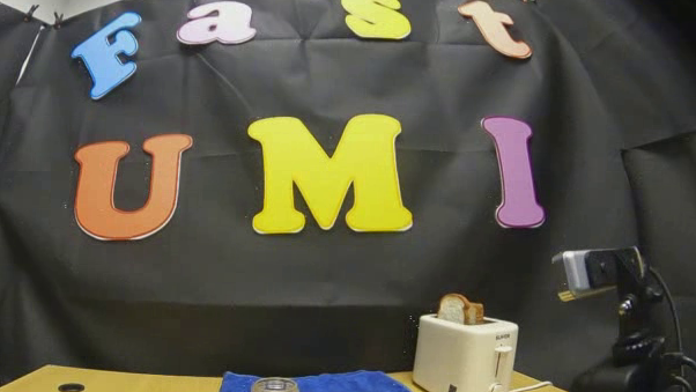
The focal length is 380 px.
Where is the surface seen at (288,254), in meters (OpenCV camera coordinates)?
(-0.111, 0.125, 0.680)

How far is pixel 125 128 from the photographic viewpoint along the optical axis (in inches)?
29.86

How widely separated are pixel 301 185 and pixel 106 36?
84.9 cm

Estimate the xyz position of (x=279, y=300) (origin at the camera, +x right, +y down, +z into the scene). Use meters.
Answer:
(-0.122, 0.215, 0.643)

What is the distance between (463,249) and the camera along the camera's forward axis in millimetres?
765

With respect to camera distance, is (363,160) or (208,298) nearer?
(208,298)

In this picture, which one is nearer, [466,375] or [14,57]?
[466,375]

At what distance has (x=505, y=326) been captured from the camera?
0.519m

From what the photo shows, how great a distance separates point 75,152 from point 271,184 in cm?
49.6

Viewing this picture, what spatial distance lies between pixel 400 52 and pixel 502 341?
2.544 feet

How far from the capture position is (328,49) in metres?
0.890

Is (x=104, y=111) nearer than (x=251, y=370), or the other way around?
(x=251, y=370)

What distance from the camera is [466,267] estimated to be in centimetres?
76.0

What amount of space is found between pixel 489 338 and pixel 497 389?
0.097 meters

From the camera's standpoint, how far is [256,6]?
95.2 cm

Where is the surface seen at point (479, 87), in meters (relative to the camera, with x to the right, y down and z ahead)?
(0.373, -0.335, 0.910)

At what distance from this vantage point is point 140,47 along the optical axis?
0.886m

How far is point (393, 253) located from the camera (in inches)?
28.70

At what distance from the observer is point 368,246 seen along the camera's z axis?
2.367 feet

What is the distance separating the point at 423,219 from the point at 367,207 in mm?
125

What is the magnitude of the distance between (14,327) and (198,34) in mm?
997
